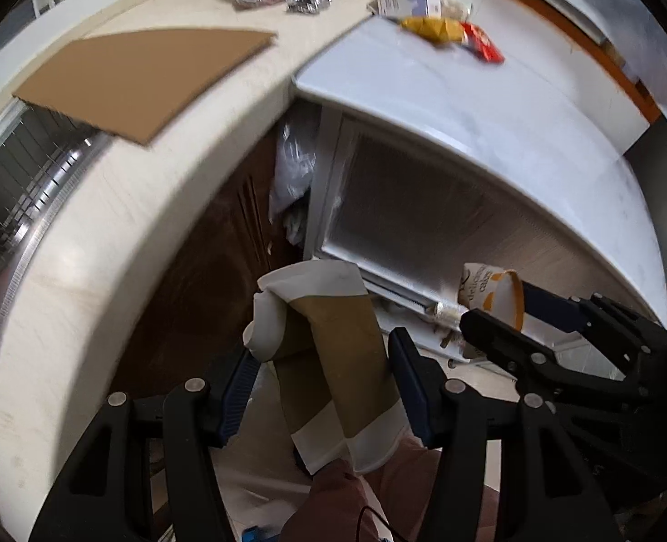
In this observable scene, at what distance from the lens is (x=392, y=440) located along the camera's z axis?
0.092m

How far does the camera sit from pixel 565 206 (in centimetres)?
19.6

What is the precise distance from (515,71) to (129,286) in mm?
556

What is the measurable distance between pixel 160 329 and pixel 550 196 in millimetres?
371

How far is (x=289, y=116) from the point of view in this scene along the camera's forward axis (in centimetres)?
22.8

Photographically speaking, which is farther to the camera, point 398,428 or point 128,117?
point 128,117

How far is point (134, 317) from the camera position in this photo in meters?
0.144

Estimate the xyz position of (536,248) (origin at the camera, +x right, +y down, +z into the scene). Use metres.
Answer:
(0.219, -0.021, 0.246)

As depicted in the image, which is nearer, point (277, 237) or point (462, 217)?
point (462, 217)

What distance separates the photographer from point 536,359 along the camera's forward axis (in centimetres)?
7.8

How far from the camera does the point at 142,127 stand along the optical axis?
0.483 ft

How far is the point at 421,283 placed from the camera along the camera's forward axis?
1.453 ft

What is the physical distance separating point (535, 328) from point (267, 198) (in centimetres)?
28.9

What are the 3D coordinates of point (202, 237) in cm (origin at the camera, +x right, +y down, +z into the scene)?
(-11.0, -2.7, 21.8)

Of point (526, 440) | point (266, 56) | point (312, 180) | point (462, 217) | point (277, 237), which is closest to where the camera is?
point (526, 440)

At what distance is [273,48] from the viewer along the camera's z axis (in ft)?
0.676

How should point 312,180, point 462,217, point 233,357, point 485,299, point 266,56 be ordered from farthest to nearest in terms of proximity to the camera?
1. point 312,180
2. point 462,217
3. point 266,56
4. point 485,299
5. point 233,357

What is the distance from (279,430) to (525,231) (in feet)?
2.542

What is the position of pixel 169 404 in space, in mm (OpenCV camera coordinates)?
(-45, 38, 62)

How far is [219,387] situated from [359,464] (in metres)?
0.057

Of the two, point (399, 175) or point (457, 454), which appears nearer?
point (457, 454)

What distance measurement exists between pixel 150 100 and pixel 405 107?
0.687 feet

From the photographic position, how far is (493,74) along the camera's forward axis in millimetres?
268
